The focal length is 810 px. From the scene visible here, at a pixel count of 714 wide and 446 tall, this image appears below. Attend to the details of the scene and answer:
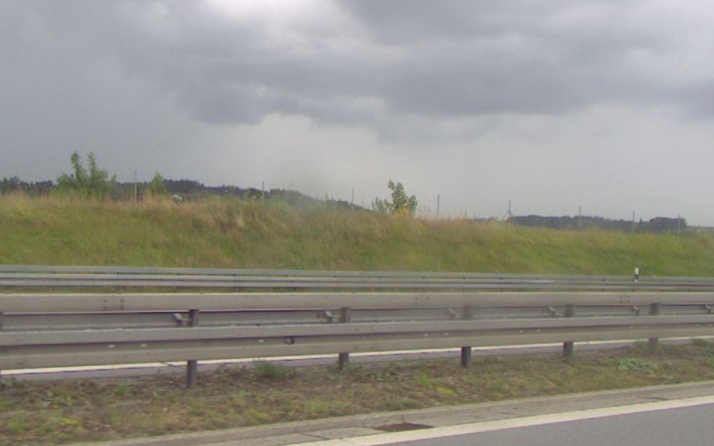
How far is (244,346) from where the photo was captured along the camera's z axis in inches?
319

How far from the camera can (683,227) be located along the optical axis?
1957 inches

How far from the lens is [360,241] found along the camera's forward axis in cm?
3267

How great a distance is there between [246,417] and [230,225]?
882 inches

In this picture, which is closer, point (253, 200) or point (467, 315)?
point (467, 315)

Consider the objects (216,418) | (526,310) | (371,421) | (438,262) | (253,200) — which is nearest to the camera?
(216,418)

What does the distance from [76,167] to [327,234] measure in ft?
36.7

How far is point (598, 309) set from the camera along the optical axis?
12.6m

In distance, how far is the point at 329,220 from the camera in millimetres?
32562

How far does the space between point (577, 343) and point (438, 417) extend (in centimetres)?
600

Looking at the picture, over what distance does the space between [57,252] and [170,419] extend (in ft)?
61.2

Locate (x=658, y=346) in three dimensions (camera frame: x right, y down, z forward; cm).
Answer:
(441, 179, 1307)

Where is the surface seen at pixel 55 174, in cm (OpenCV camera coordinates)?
(-1309, -208, 3377)

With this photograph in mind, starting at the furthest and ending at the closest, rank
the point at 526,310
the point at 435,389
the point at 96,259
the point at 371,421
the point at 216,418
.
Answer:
1. the point at 96,259
2. the point at 526,310
3. the point at 435,389
4. the point at 371,421
5. the point at 216,418

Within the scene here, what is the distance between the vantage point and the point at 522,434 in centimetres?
712

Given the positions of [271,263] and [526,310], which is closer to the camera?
[526,310]

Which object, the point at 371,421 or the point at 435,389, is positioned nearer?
the point at 371,421

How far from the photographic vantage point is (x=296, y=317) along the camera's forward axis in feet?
30.3

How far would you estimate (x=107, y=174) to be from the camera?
34064mm

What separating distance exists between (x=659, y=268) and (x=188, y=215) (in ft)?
81.6

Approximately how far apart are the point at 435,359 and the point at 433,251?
24202 mm

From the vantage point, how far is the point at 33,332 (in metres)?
6.68

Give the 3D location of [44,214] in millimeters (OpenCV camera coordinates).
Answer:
(-10146, -287, 25220)
